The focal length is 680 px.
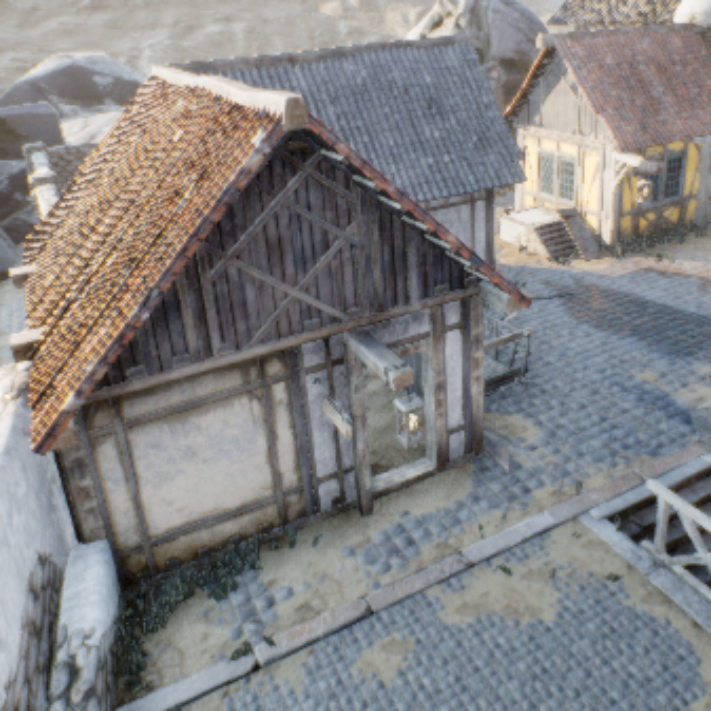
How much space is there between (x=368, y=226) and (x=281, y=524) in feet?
14.5

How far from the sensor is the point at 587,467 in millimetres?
10685

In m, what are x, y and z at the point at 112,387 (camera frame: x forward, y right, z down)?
(7.71, -2.68, 0.30)

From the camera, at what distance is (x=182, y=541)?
9.34 m

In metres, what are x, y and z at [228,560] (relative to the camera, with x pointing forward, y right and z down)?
(9.37, -1.64, 2.60)

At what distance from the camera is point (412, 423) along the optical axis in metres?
8.17

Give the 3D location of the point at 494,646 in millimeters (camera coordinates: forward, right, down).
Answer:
(8161, 1598, 3233)

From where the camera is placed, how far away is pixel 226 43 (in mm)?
59312

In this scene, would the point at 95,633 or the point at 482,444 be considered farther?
the point at 482,444

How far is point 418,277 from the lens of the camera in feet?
29.2

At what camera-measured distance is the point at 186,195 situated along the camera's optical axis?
7508 millimetres

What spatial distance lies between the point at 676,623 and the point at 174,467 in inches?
246

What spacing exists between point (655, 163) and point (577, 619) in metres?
13.3

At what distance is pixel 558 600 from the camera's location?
862 centimetres

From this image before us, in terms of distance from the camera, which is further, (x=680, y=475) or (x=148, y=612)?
(x=680, y=475)

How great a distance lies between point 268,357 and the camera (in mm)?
8762

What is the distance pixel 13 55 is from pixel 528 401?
5244cm

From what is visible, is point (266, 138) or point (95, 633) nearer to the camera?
point (266, 138)

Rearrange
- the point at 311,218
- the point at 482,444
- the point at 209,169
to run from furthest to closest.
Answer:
the point at 482,444 > the point at 311,218 > the point at 209,169

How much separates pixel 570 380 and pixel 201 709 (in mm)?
8297

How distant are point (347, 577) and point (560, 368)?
251 inches

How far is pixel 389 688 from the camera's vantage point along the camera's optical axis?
7.85 meters

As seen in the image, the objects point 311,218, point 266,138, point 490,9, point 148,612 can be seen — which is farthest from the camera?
point 490,9
